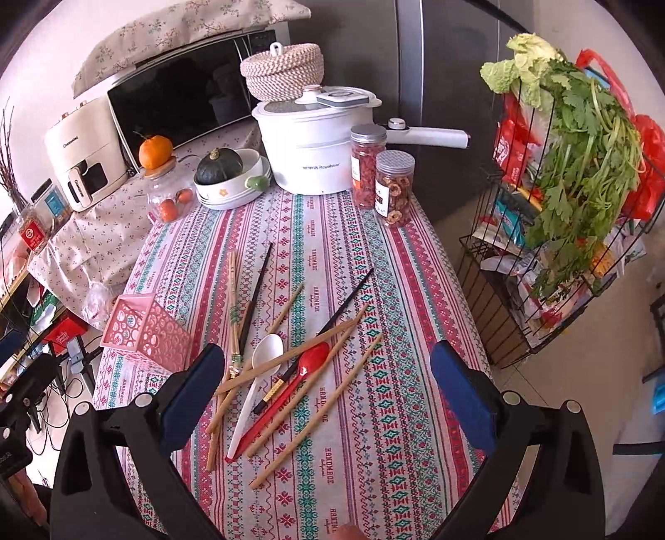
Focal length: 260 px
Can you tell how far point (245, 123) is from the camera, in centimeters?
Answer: About 61.5 cm
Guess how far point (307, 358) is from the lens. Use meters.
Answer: About 0.283 m
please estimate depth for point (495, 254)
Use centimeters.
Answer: About 44.8 cm
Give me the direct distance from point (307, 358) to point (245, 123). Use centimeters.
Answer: About 65.9 cm
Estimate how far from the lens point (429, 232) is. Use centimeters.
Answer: About 40.5 cm
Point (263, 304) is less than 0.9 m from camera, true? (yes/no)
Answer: Yes
